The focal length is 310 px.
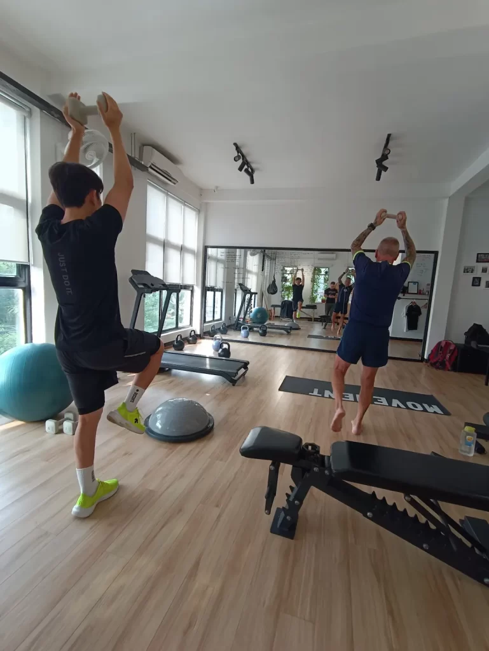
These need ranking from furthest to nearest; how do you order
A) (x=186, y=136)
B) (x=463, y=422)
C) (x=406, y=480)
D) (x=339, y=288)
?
1. (x=339, y=288)
2. (x=186, y=136)
3. (x=463, y=422)
4. (x=406, y=480)

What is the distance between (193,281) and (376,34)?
467cm

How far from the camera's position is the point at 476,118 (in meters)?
3.16

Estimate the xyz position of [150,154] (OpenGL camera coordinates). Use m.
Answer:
(-1.23, 2.23, -4.11)

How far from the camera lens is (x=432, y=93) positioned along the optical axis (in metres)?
2.79

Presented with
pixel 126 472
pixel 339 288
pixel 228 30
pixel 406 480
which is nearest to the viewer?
pixel 406 480

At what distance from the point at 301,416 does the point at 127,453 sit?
1478 millimetres

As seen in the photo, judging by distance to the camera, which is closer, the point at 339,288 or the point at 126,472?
the point at 126,472

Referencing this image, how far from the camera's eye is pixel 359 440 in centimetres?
240

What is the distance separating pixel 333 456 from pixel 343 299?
634 centimetres

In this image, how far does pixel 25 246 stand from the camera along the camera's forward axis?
9.12 ft

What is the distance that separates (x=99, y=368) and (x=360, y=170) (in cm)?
477

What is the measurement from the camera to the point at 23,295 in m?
2.89

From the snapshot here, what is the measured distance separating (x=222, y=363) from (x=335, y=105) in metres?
2.95

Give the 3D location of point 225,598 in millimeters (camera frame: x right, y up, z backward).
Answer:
(-70, -997, -1149)

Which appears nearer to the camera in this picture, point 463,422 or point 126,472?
point 126,472

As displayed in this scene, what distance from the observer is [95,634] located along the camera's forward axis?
1011mm

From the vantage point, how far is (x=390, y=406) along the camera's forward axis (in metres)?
3.19

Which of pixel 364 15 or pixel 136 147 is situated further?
pixel 136 147

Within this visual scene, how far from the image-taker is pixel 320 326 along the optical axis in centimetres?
864

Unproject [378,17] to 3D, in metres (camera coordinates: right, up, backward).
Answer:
(0.87, 2.00, -2.04)

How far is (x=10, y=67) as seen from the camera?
253cm

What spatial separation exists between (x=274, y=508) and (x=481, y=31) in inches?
122
